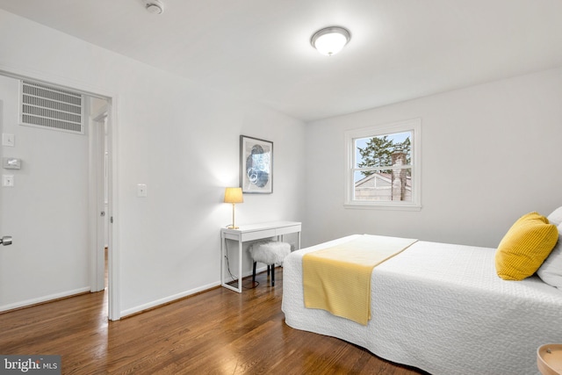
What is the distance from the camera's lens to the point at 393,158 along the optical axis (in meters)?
3.86

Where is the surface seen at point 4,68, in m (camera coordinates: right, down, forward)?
(-1.92, -0.83, 1.87)

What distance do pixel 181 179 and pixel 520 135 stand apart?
3692 mm

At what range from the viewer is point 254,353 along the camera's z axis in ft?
6.23

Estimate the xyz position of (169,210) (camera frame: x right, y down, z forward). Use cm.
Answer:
(-117, 24, 281)

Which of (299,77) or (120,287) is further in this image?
(299,77)

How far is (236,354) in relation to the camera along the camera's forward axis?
6.20ft

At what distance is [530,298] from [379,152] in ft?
9.15

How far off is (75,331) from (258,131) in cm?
292

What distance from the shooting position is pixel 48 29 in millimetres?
2057

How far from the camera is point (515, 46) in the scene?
7.64 ft

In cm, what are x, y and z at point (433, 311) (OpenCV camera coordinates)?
(95, 78, 168)

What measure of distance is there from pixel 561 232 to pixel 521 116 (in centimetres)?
176

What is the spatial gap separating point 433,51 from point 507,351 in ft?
7.57

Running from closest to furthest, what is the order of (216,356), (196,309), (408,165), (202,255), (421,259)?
(216,356)
(421,259)
(196,309)
(202,255)
(408,165)

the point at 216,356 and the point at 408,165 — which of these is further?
the point at 408,165

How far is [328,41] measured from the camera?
6.93 ft

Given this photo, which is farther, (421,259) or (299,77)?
(299,77)

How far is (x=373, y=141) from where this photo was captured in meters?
4.04

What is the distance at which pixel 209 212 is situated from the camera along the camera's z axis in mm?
3188

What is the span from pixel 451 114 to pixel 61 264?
484 centimetres

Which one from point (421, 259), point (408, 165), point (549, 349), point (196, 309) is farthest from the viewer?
point (408, 165)

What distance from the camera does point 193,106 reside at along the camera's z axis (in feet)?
10.0
